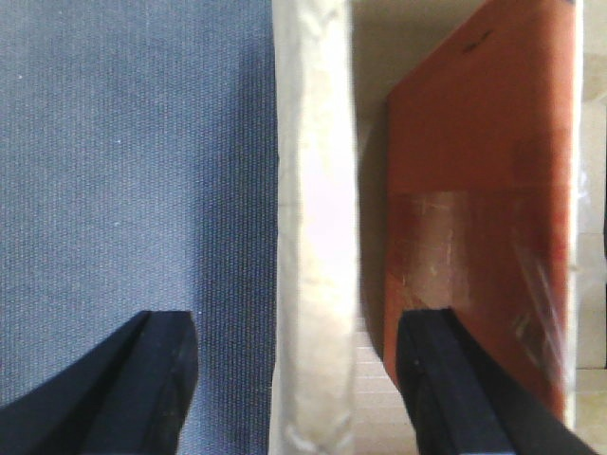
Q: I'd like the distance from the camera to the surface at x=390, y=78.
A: about 25.6 centimeters
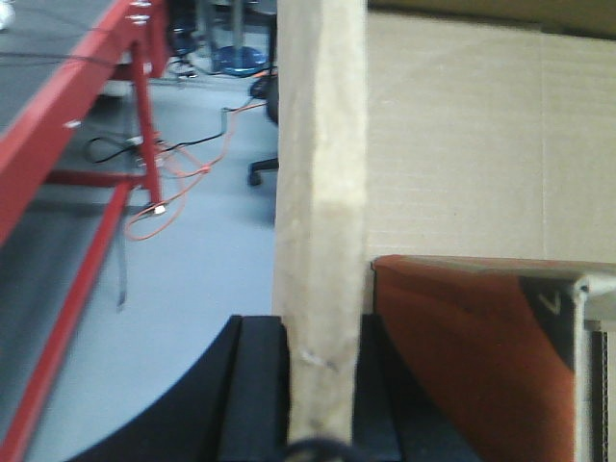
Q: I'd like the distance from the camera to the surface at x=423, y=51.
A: about 28.7 centimeters
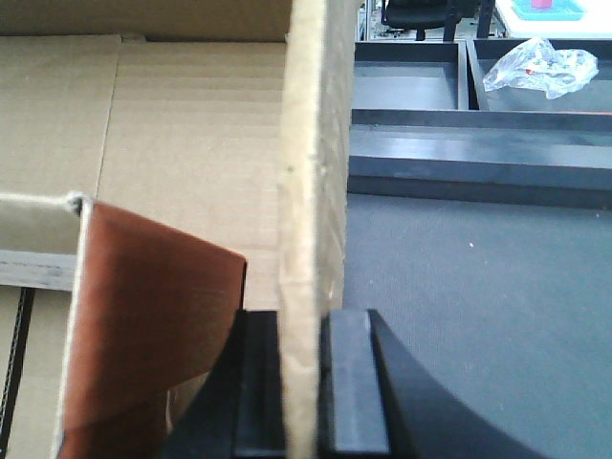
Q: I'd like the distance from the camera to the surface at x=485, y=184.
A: about 71.7 centimeters
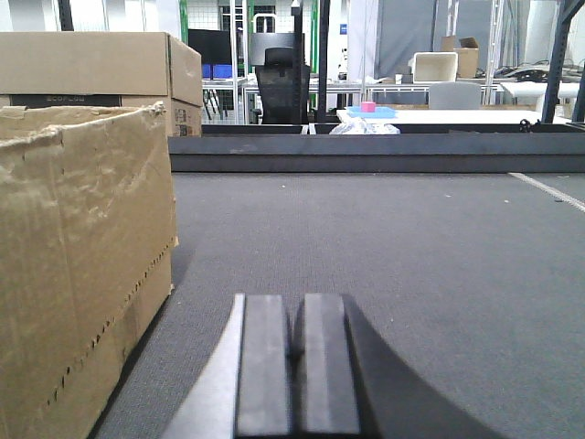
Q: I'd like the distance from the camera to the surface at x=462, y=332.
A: about 40.5 centimeters
